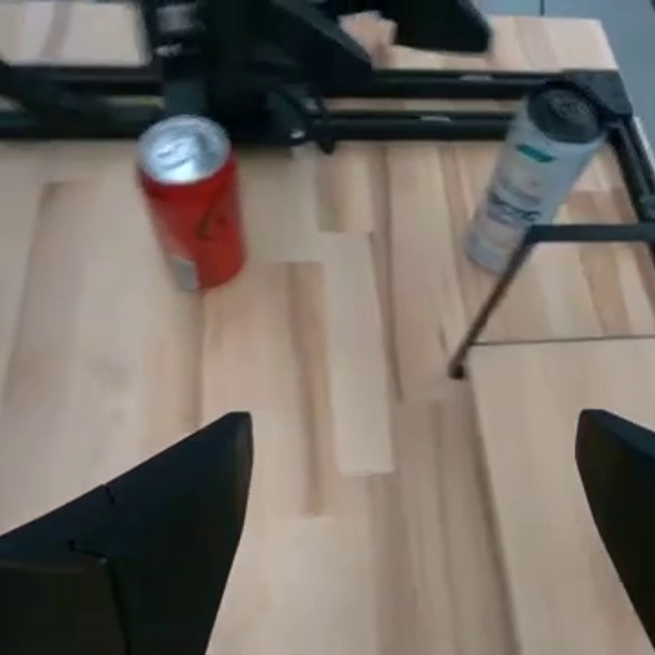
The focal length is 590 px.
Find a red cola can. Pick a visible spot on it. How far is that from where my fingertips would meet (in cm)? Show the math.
Where the fingertips would meet: pixel (422, 430), depth ~ 10.9 cm
Red cola can: pixel (186, 164), depth ~ 36.3 cm
Ahead = object depth - fingertip depth = 36.3 - 10.9 = 25.4 cm
Right of the fingertips ~ -12.1 cm
Down from the fingertips ~ -12.1 cm
Straight-line distance = sqrt(ahead**2 + right**2 + down**2) = sqrt(25.4**2 + (-12.1)**2 + (-12.1)**2) = 30.6 cm
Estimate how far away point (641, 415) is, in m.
0.408
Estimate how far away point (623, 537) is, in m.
0.091
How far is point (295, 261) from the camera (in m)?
0.486
